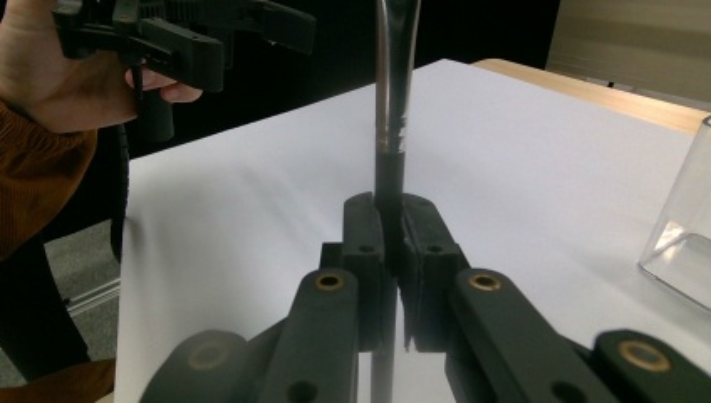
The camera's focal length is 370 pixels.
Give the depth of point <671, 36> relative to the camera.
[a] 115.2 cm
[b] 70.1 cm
[a]
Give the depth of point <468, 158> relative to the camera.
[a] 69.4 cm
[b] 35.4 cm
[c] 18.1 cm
[b]
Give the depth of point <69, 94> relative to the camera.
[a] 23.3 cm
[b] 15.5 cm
[a]
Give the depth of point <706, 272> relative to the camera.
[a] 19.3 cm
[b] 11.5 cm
[a]
